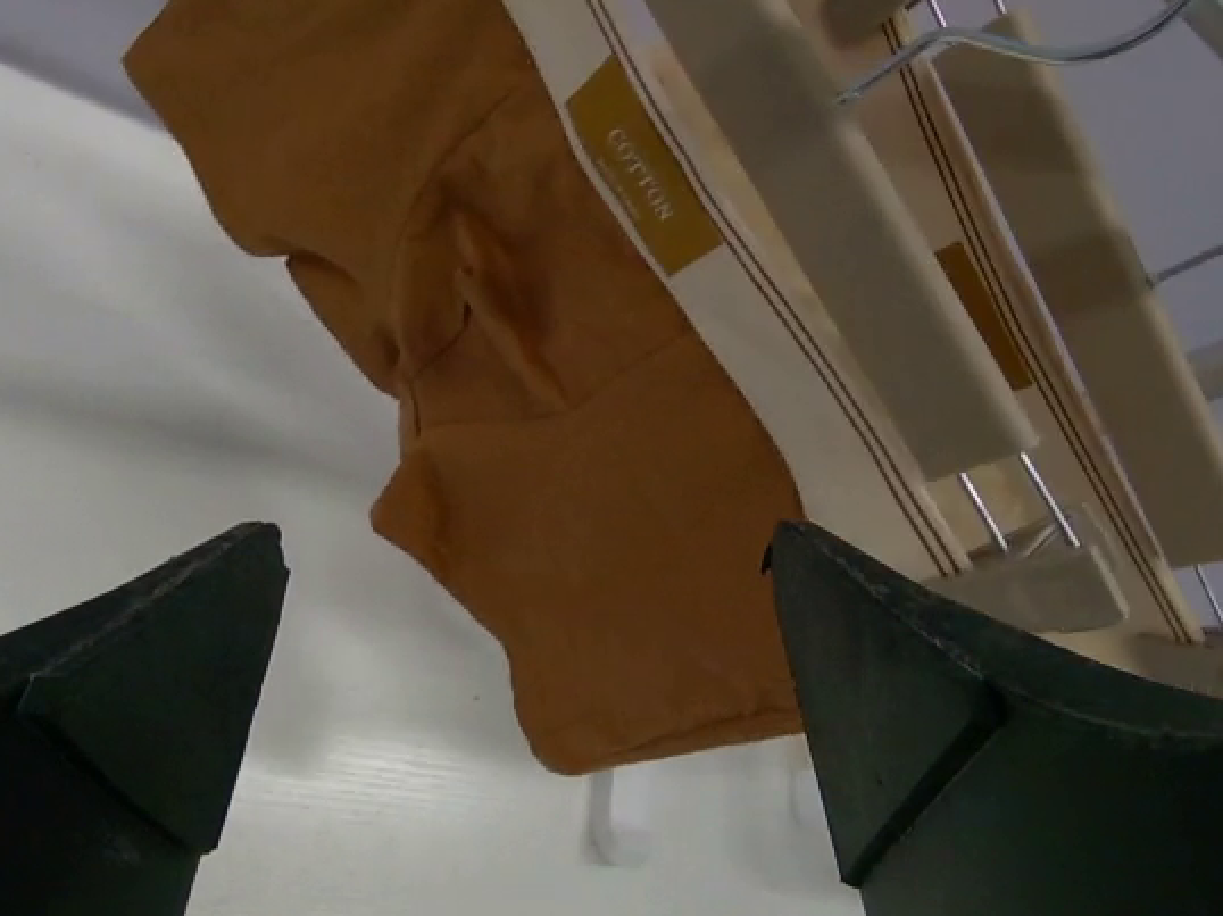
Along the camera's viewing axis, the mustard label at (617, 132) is 24 centimeters out.
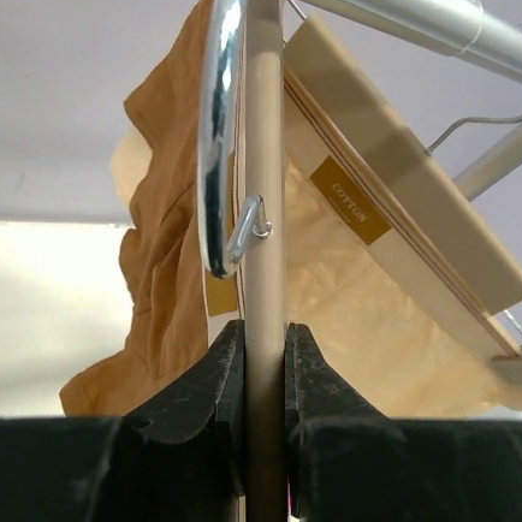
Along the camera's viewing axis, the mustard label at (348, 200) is 27 centimeters out.
